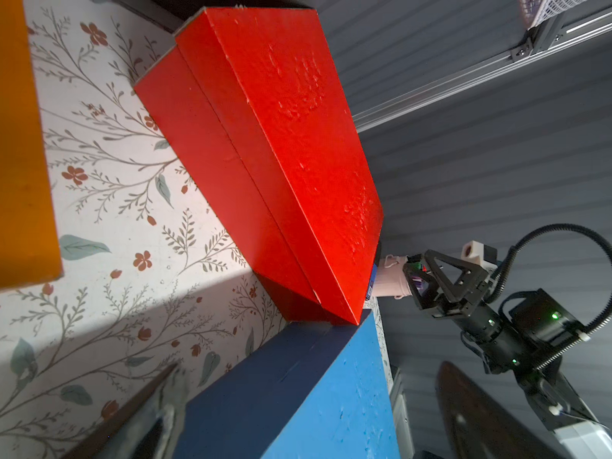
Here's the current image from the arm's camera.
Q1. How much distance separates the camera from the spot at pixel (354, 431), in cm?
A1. approximately 27.2 cm

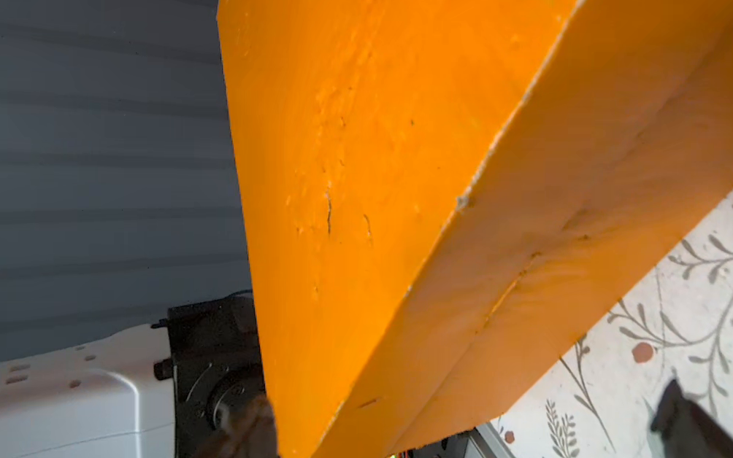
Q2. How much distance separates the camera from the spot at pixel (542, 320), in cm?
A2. approximately 17.6 cm

